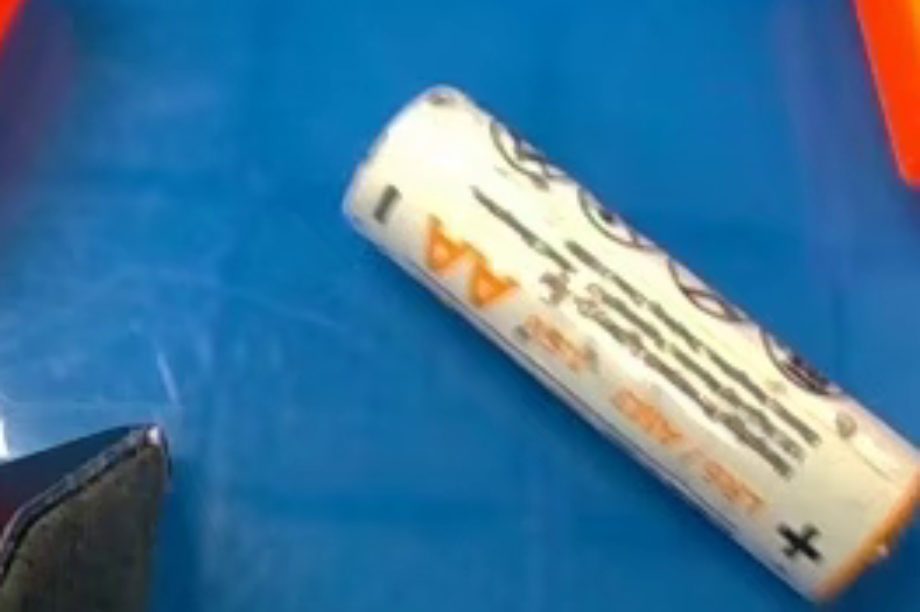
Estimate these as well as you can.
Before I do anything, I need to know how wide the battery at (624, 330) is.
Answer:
1.4 centimetres.
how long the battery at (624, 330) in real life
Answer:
5.1 centimetres.
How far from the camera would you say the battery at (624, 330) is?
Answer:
10.8 centimetres.
